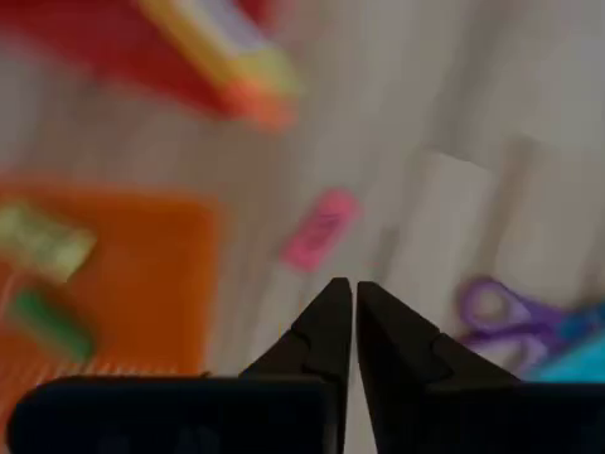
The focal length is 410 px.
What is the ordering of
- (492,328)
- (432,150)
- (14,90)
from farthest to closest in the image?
(492,328) → (432,150) → (14,90)

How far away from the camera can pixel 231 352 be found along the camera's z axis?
9.39 inches

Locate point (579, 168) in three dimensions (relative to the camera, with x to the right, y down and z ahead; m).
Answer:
(0.178, -0.038, 0.252)

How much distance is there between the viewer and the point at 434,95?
23.0 centimetres

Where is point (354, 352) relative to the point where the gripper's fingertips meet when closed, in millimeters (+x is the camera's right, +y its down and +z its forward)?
(17, 57, 140)

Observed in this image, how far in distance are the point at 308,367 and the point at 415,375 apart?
16 millimetres

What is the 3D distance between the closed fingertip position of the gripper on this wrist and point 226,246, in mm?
132

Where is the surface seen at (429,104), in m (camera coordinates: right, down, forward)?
(0.073, -0.070, 0.230)

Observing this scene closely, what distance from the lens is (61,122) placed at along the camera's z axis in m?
0.20

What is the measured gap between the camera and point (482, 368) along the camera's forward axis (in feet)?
0.20

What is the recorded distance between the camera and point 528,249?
25.7 centimetres

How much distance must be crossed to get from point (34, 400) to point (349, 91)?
0.21 metres

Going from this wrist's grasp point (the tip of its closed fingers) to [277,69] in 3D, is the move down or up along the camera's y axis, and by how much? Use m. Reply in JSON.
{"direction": "up", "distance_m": 0.077}

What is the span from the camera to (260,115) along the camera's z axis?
0.504 feet

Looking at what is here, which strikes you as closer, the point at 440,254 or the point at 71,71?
the point at 71,71

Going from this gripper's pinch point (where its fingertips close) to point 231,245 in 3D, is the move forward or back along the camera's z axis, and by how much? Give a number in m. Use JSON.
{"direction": "forward", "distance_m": 0.119}

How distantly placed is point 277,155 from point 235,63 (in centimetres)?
7.4

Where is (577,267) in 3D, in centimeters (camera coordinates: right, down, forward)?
(18.6, 2.8, 26.5)

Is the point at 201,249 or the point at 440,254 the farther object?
the point at 440,254

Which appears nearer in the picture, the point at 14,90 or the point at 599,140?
the point at 14,90

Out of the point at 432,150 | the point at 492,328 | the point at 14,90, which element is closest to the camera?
the point at 14,90

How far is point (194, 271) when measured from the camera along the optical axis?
0.23 meters

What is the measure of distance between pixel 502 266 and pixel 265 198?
0.16m

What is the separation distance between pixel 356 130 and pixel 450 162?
0.06 meters

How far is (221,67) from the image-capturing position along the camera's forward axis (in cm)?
15.7

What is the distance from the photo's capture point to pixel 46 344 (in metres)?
0.22

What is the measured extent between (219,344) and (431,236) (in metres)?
0.14
